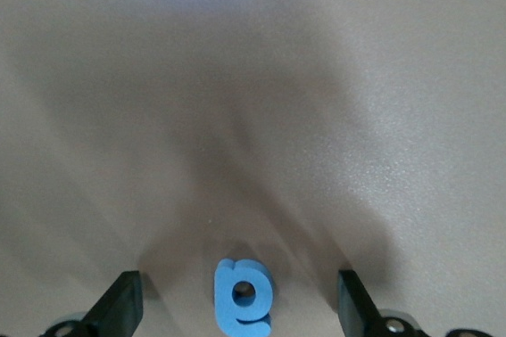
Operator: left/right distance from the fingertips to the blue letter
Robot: Right 0.003 m.
